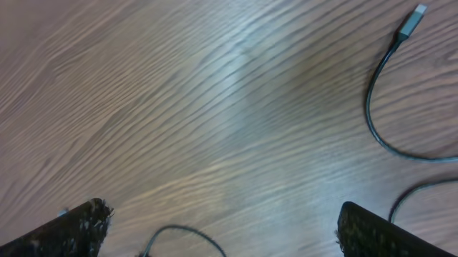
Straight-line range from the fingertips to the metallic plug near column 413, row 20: 23.7 centimeters.
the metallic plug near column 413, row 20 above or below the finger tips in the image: Above.
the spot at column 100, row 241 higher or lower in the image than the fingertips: Lower.
